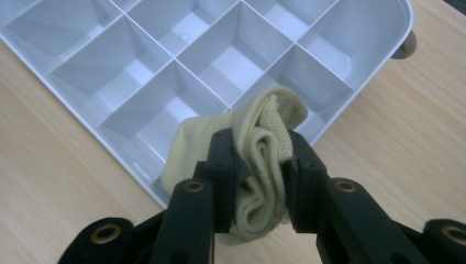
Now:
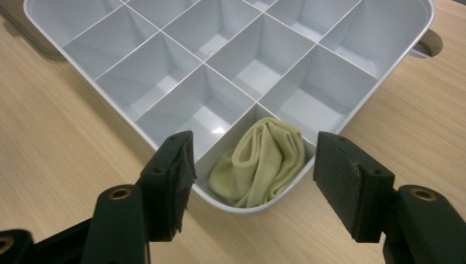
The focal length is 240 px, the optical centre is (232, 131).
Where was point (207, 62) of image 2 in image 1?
[177, 57]
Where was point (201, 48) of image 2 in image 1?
[173, 29]
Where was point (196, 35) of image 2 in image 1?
[167, 15]
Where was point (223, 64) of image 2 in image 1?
[196, 56]
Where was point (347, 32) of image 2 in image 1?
[328, 23]
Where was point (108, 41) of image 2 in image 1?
[63, 16]
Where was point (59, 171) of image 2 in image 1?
[20, 163]
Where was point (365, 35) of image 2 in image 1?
[345, 29]
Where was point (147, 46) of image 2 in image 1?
[111, 31]
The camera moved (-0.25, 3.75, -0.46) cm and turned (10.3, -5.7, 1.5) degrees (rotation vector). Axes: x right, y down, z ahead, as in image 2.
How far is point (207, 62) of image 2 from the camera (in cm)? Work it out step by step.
Match in image 1: (177, 57)
Lens distortion: small
Without the rotation = (177, 57) rotated by (-10.3, 5.7, -1.5) degrees = (202, 104)
Disparity in y = 104 - 62 = 42 px
Pixels from centre = 104 - 131 = -27 px
Depth = (focal length · move down - pixels from centre · move ahead) / disparity = (240 · 3.75 - (-27) · (-0.46)) / 42 = (900 - 12.42) / 42 = 887.58 / 42 = 21.1 cm
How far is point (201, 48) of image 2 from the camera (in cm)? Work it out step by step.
Match in image 1: (173, 29)
Lens distortion: small
Without the rotation = (173, 29) rotated by (-10.3, 5.7, -1.5) degrees = (198, 79)
Disparity in y = 79 - 48 = 31 px
Pixels from centre = 79 - 131 = -52 px
Depth = (focal length · move down - pixels from centre · move ahead) / disparity = (240 · 3.75 - (-52) · (-0.46)) / 31 = (900 - 23.92) / 31 = 876.08 / 31 = 28.3 cm
